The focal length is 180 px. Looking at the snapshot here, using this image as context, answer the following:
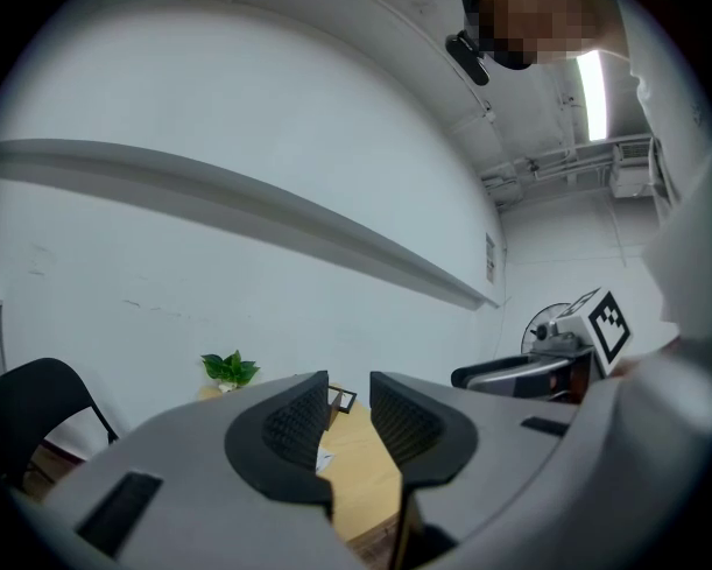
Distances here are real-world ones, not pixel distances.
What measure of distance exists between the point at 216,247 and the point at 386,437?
2.522ft

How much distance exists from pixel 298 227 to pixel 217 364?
65.7cm

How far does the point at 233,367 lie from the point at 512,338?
10.923 feet

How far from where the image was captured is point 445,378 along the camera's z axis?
1506 millimetres

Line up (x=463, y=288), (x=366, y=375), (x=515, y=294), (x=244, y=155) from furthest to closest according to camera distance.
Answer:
(x=515, y=294) > (x=463, y=288) > (x=366, y=375) > (x=244, y=155)

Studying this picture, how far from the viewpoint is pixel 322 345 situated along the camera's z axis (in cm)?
80.5

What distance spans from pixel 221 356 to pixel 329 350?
47.5 centimetres

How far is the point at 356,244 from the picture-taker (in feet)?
3.063

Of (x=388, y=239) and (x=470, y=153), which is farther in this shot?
(x=470, y=153)

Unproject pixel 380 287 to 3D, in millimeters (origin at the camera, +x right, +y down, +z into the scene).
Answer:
(144, 14, 1027)

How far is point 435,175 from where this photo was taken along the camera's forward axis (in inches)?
47.10

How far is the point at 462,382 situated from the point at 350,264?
78.3cm

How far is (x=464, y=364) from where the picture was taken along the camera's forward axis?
5.799 ft

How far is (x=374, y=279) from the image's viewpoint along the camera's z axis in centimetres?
100.2

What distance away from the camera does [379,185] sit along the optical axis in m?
0.825

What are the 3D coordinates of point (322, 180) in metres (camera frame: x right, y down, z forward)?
(-0.136, -0.426, 0.643)

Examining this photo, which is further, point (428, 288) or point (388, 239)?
point (428, 288)

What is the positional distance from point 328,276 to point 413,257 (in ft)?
1.761

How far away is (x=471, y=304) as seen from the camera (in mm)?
1869

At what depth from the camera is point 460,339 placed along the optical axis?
1.680 meters

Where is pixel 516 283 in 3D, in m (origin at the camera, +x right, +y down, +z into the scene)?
(2.587, -0.018, 2.263)

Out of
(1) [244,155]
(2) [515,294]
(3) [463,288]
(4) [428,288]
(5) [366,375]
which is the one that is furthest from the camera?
(2) [515,294]

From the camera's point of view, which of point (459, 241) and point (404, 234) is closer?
point (404, 234)
